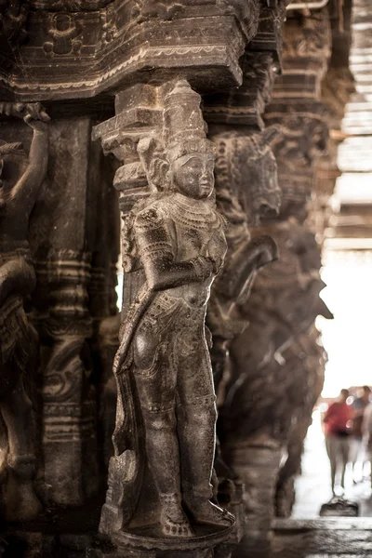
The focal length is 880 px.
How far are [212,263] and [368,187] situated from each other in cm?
1089

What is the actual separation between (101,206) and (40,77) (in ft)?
2.87

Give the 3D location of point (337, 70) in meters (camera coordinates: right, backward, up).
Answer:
(1.71, -9.99, 2.36)

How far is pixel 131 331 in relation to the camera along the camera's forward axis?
4328 mm

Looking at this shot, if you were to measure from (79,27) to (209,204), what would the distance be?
1.46 meters

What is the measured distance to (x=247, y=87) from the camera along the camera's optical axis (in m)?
5.50

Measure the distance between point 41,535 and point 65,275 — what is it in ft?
4.91

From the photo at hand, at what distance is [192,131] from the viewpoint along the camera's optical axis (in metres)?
4.36

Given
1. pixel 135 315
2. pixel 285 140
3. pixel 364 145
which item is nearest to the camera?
pixel 135 315

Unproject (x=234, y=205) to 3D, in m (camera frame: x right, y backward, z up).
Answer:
(0.31, -5.70, 0.47)

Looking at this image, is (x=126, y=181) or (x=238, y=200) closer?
(x=126, y=181)

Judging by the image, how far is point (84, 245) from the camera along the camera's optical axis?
17.4 ft

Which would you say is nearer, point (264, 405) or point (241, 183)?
point (241, 183)

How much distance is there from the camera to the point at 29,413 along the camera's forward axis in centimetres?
498

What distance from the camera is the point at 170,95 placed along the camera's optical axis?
4.48m

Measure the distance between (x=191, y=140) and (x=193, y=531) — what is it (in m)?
1.91

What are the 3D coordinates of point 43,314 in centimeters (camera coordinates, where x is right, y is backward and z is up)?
(-85, -527, -21)

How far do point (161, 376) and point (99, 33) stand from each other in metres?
2.04

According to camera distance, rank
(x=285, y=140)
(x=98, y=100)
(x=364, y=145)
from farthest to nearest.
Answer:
1. (x=364, y=145)
2. (x=285, y=140)
3. (x=98, y=100)

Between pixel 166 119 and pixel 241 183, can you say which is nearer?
pixel 166 119

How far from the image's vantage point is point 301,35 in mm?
8039

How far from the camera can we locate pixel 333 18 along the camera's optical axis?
329 inches

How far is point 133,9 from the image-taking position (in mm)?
4637
